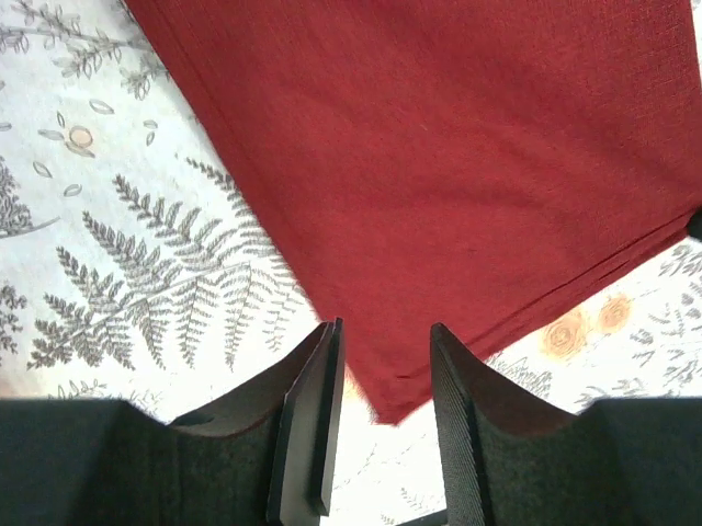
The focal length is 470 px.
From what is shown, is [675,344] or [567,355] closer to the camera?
[567,355]

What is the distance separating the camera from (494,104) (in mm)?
225

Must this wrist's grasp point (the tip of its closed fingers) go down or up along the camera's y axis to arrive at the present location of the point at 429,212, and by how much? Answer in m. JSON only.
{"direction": "up", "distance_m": 0.046}

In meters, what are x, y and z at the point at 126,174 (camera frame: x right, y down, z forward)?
(-0.091, -0.036, 0.201)

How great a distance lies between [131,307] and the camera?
215 millimetres

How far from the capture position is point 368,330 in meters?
0.25

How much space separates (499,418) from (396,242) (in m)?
0.17

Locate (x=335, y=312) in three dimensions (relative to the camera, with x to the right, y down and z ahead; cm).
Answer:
(-0.8, 2.5, 24.2)

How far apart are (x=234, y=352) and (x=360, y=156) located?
112mm

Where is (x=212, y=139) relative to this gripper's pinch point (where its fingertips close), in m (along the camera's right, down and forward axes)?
(-0.068, -0.072, 0.055)

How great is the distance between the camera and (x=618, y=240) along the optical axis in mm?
275

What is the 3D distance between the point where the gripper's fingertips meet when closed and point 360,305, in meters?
0.10

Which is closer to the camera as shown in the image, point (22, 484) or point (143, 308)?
point (22, 484)

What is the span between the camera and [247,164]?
0.21 m

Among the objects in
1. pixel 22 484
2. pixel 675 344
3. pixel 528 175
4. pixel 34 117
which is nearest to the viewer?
pixel 22 484

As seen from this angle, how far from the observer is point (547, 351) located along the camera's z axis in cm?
29.0

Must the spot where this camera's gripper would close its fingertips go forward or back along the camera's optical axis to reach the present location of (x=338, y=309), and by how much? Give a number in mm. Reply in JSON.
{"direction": "forward", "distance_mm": 93}

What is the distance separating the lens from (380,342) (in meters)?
0.25

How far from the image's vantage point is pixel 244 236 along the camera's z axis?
220 mm

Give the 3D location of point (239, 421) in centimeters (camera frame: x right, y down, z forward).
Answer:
(-1.6, 2.4, 7.1)

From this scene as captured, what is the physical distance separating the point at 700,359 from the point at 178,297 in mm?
369

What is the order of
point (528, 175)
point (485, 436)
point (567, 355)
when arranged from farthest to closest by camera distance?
1. point (567, 355)
2. point (528, 175)
3. point (485, 436)

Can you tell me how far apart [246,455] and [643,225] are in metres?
0.29

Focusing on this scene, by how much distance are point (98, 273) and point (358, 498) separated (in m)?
0.19

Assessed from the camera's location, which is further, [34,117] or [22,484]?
[34,117]

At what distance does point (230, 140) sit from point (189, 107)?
0.067ft

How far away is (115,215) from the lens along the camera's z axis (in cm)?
20.4
